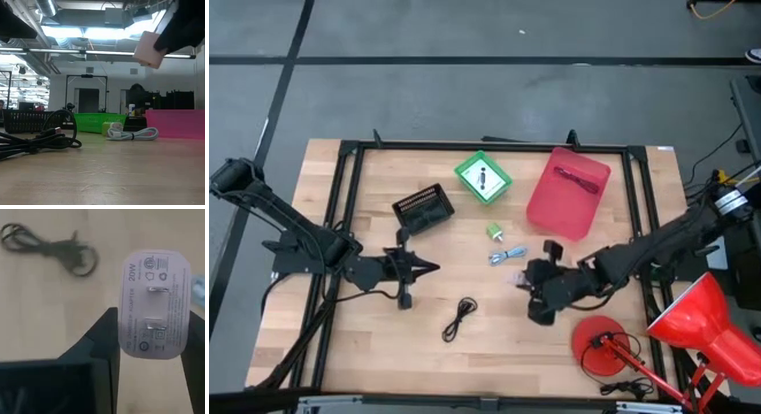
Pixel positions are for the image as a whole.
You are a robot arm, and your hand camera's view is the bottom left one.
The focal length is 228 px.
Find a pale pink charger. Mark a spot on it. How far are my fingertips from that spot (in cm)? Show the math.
Where the fingertips would meet: pixel (150, 326), depth ~ 10.9 cm
Pale pink charger: pixel (153, 302), depth ~ 8.9 cm
Ahead = object depth - fingertip depth = 8.9 - 10.9 = -2.0 cm
Right of the fingertips ~ -0.1 cm
Down from the fingertips ~ -1.3 cm
Total distance = sqrt(ahead**2 + right**2 + down**2) = sqrt((-2.0)**2 + (-0.1)**2 + (-1.3)**2) = 2.4 cm
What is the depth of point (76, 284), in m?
0.27
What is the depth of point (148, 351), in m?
0.09
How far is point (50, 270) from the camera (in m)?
0.28
